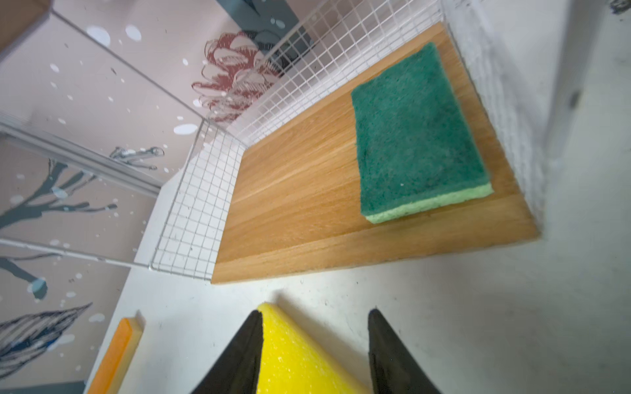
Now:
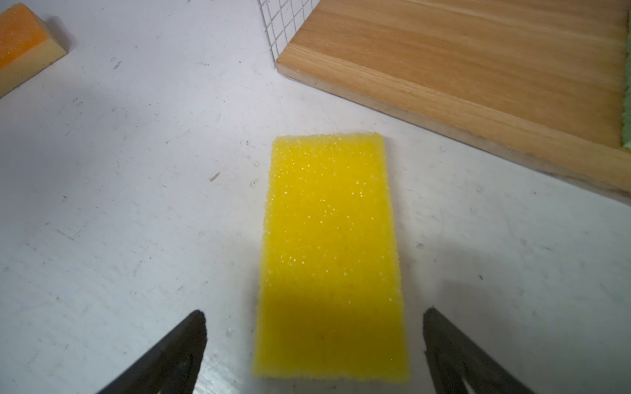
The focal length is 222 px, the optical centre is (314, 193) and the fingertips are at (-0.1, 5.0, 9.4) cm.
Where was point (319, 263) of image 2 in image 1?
out of view
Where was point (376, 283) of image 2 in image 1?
out of view
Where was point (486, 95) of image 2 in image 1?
[301, 234]
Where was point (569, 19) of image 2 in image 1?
[334, 141]
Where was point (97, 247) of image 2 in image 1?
out of view
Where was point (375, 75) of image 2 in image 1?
[250, 259]
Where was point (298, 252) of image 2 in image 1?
out of view
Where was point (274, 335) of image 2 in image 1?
out of view
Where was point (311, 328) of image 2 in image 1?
out of view
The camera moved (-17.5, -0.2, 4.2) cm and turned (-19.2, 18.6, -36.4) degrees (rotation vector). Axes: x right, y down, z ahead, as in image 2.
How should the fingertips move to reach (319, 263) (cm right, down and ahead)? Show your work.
Match in image 1: out of view, so can't triangulate
Depth by eye ≈ 11.2 cm
Right of the camera ≈ 0.3 cm
Down from the camera ≈ 3.3 cm
From the fingertips = (right, down, depth) - fingertips = (0.3, 3.3, 11.2) - (-0.1, 5.0, 9.4) = (0.4, -1.7, 1.8) cm
Is that point where the fingertips would close? no
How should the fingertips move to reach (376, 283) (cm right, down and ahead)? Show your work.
Match in image 1: out of view, so can't triangulate
Depth by eye ≈ 10.5 cm
Right of the camera ≈ 2.9 cm
Down from the camera ≈ 4.0 cm
From the fingertips = (right, down, depth) - fingertips = (2.9, 4.0, 10.5) - (-0.1, 5.0, 9.4) = (3.0, -1.0, 1.1) cm
Is that point where the fingertips would close? maybe
